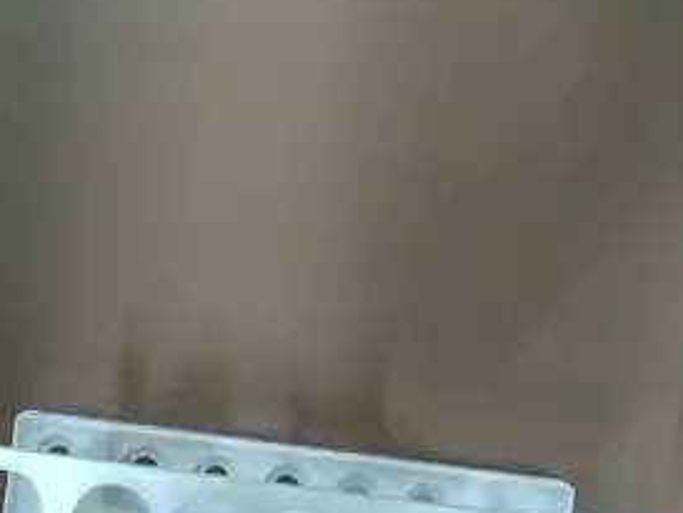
- pixel (431, 319) distance from viewpoint: 38.8 cm
- distance camera to pixel (123, 236): 37.8 cm
- distance camera to pixel (494, 193): 39.3 cm
- estimated 3D distance, pixel (421, 381) to pixel (331, 486): 5.5 cm
- depth reading for pixel (421, 381): 38.7 cm
- pixel (331, 486) depth value: 37.5 cm
- estimated 3D distance, pixel (374, 291) to pixel (273, 196): 5.4 cm
